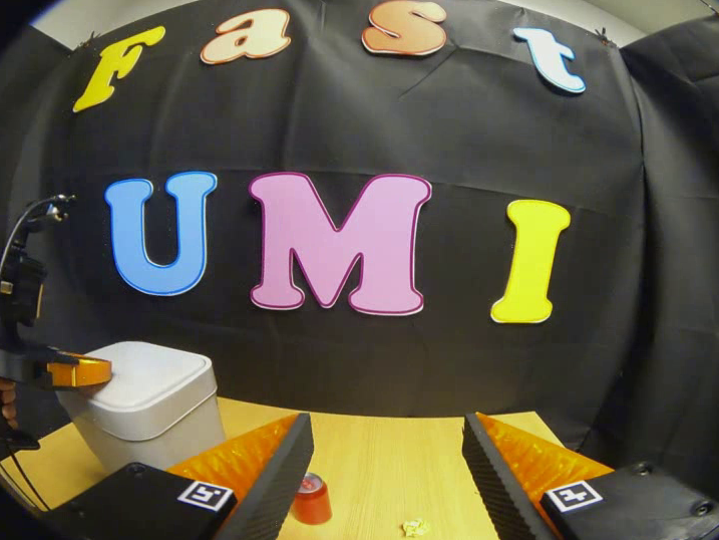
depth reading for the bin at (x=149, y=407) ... 26.8 cm
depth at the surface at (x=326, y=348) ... 66.8 cm
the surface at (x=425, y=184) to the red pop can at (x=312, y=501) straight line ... 63.0 cm
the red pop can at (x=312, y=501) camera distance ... 31.4 cm
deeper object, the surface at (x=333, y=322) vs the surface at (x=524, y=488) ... the surface at (x=333, y=322)
